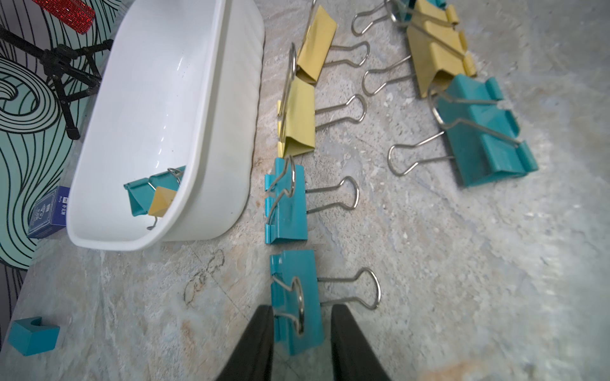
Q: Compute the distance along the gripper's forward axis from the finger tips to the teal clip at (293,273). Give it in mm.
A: 27
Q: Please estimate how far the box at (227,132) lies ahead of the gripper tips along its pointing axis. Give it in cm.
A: 8.9
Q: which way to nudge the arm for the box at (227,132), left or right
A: left
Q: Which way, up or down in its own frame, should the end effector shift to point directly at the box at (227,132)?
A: up
